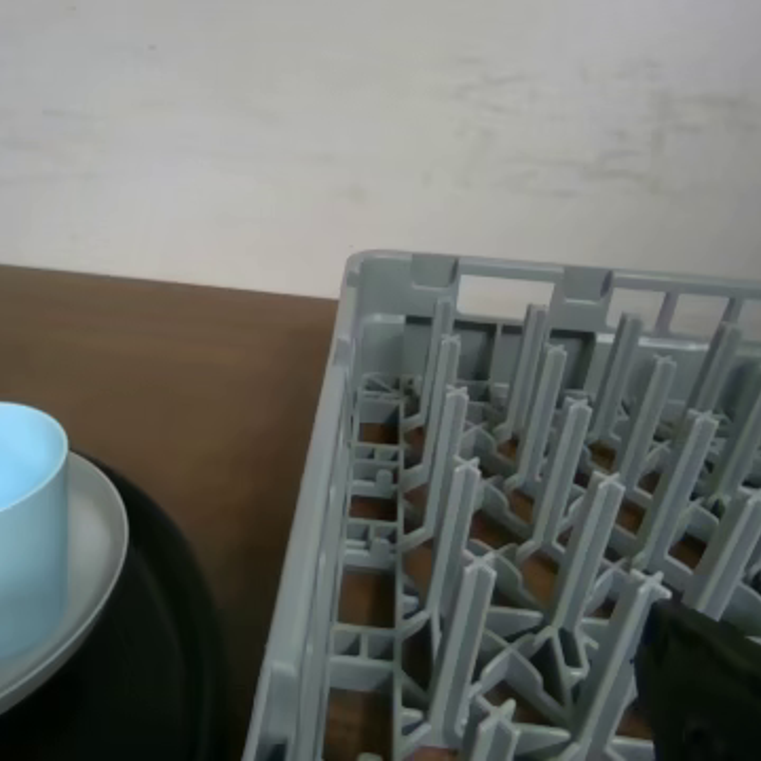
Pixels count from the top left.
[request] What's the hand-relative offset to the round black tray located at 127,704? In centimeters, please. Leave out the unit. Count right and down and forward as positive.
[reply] -7.0, 15.3, 11.5
